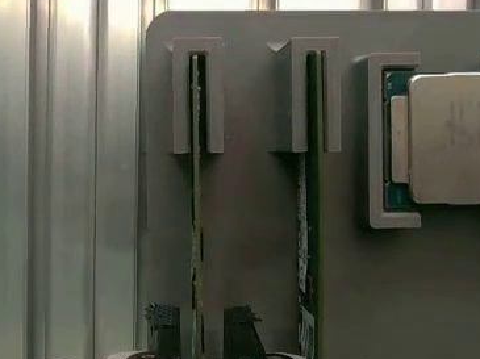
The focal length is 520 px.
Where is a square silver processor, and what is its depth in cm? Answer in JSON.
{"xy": [466, 115], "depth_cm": 16.8}
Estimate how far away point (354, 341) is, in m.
0.183
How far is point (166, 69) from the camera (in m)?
0.181
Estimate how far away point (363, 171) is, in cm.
17.7
